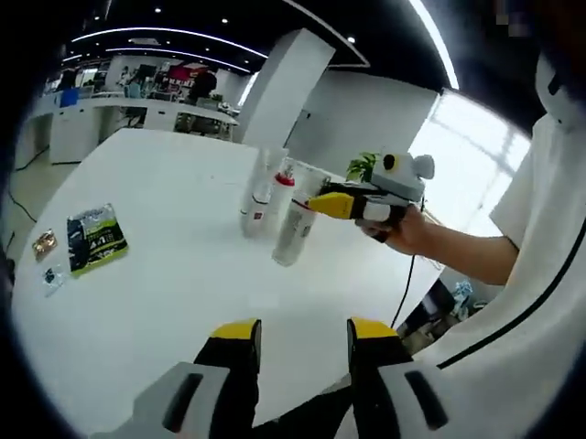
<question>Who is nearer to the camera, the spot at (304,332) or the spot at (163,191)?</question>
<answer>spot at (304,332)</answer>
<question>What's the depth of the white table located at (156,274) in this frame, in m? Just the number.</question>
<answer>0.21</answer>
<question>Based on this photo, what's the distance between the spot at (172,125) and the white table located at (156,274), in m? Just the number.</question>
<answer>2.26</answer>
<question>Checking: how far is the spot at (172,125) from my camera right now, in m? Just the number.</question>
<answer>1.58</answer>
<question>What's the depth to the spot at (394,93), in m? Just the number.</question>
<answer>2.14</answer>
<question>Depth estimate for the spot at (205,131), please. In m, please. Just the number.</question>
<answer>2.74</answer>
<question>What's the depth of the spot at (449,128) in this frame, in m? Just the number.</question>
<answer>1.70</answer>
